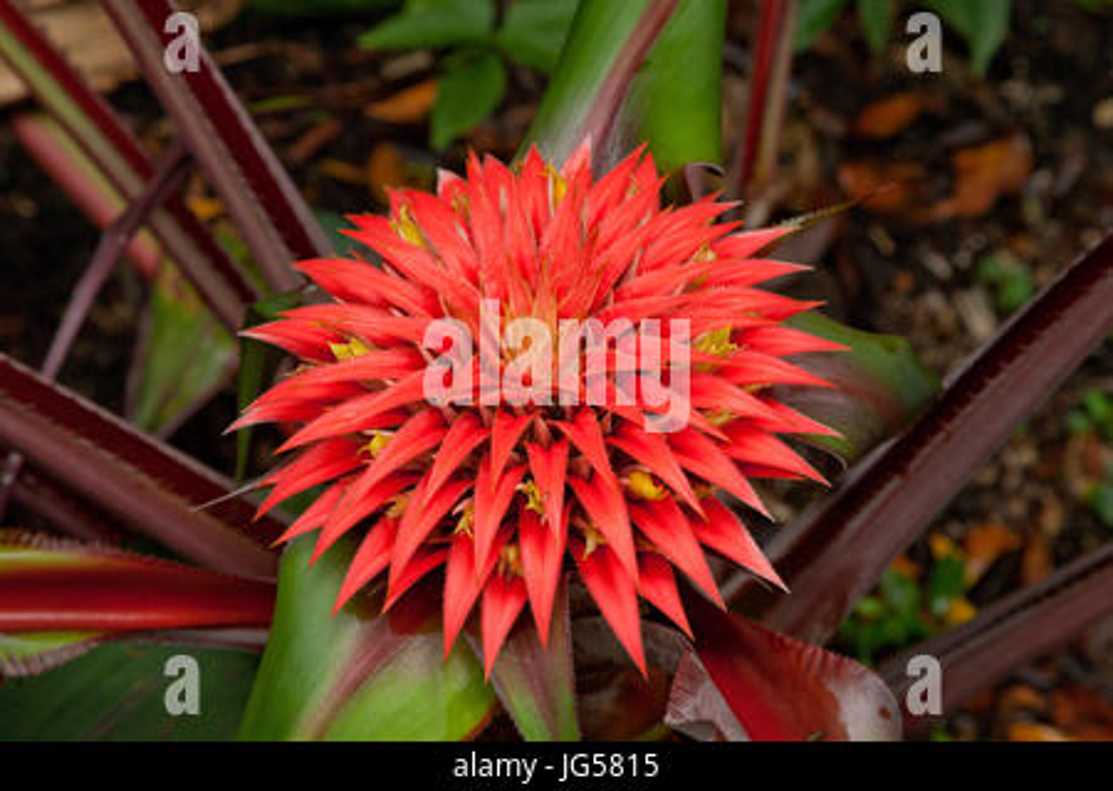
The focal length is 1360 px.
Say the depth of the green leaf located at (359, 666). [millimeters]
about 331 mm
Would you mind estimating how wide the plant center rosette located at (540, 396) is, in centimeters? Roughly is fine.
about 14 cm
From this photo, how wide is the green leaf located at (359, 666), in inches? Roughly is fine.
about 2 in
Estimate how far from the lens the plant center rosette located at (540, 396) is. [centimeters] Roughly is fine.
about 31 cm
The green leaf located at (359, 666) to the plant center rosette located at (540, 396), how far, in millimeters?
about 83 mm
